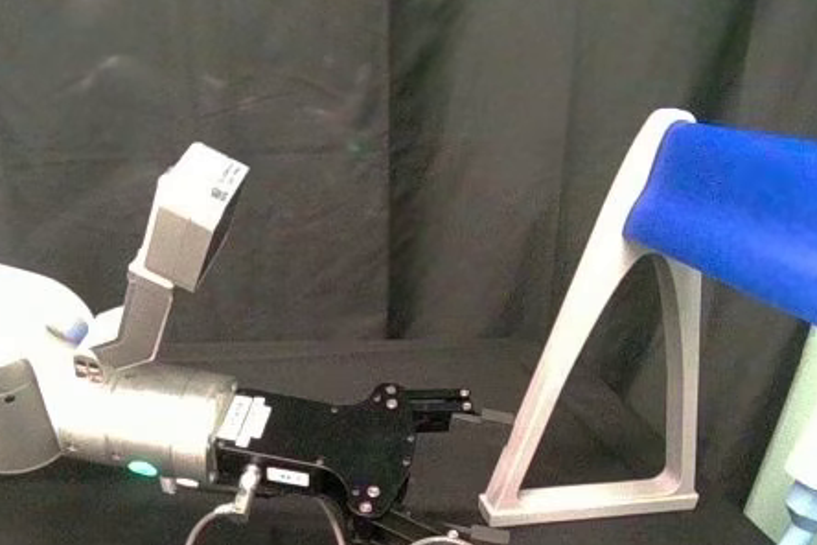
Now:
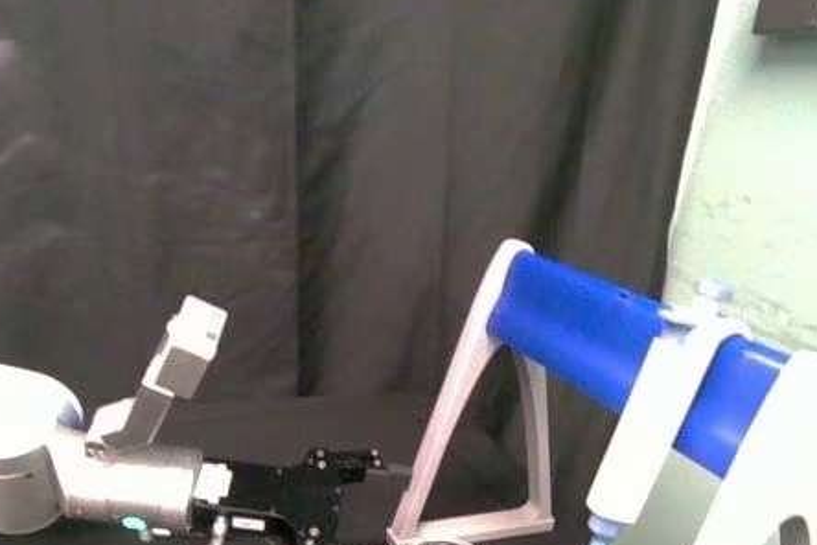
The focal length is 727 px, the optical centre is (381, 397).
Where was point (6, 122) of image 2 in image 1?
[57, 7]
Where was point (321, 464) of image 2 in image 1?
[390, 404]
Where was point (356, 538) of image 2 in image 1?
[435, 505]
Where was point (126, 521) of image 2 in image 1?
[132, 466]
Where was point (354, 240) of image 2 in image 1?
[457, 151]
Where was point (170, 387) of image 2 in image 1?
[165, 273]
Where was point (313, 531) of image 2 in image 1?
[372, 491]
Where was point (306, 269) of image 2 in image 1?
[399, 187]
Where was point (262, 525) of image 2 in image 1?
[306, 480]
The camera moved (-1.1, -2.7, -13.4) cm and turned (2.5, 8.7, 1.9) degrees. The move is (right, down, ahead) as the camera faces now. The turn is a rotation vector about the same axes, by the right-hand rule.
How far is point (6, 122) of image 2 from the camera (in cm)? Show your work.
Same point in image 1: (57, 7)
Lens distortion: small
Corrected for the turn = (57, 7) rotated by (-2.5, -8.7, -1.9) degrees = (-90, 29)
Disparity in x = -90 - 6 = -96 px
Pixels from centre = -90 - 381 = -471 px
Depth = (focal length * move right - pixels from centre * move ahead) / disparity = (727 * (-1.1) - (-471) * (-13.4)) / (-96) = (-799.7 - 6311.4) / (-96) = -7111.1 / (-96) = 74.1 cm
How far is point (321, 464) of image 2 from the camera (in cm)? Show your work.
Same point in image 1: (390, 404)
Lens distortion: small
Corrected for the turn = (390, 404) rotated by (-2.5, -8.7, -1.9) degrees = (280, 438)
Disparity in x = 280 - 321 = -41 px
Pixels from centre = 280 - 381 = -101 px
Depth = (focal length * move right - pixels from centre * move ahead) / disparity = (727 * (-1.1) - (-101) * (-13.4)) / (-41) = (-799.7 - 1353.4) / (-41) = -2153.1 / (-41) = 52.5 cm
